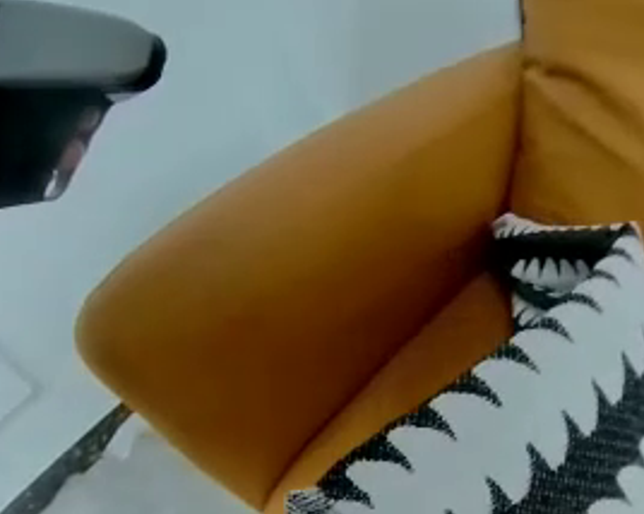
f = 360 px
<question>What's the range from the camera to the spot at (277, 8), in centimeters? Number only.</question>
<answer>73.4</answer>
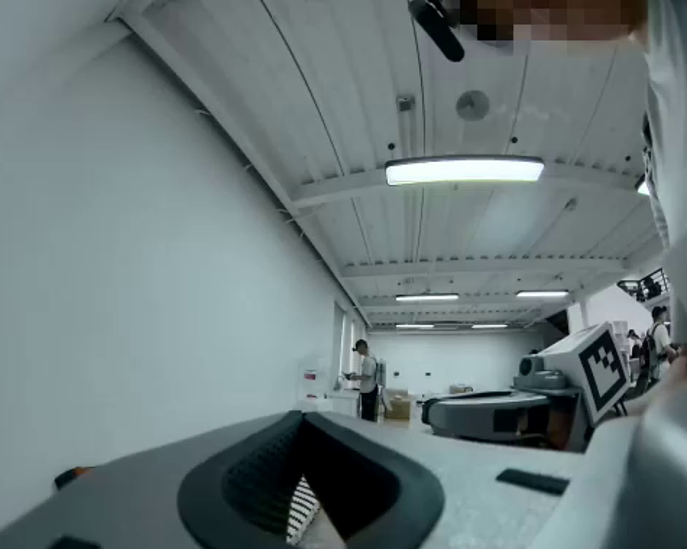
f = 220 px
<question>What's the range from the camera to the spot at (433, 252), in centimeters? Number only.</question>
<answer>340.7</answer>
